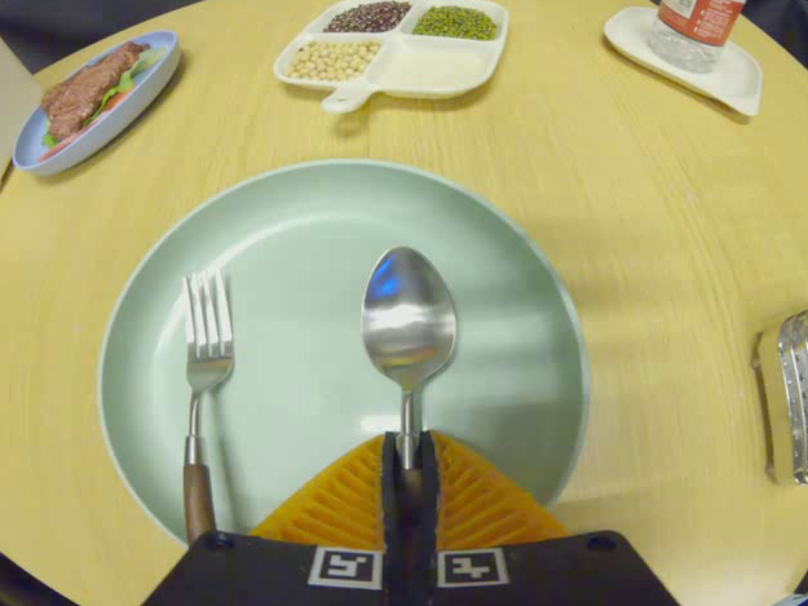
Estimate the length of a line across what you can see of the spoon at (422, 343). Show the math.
Actual span ≈ 3.7 cm
Edge pixels: (371, 361), (457, 331)
Apparent span = √((457 − 371)² + (361 − 331)²) = 91 px
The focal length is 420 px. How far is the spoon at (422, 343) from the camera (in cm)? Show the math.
Distance = focal length × actual span / apparent span = 420 × 3.7 / 91 = 17.1 cm
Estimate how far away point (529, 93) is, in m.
0.257
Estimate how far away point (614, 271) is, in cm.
18.7
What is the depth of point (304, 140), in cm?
24.4
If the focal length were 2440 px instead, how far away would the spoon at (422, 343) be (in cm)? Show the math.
Distance = focal length × actual span / apparent span = 2440 × 3.7 / 91 = 99.2 cm
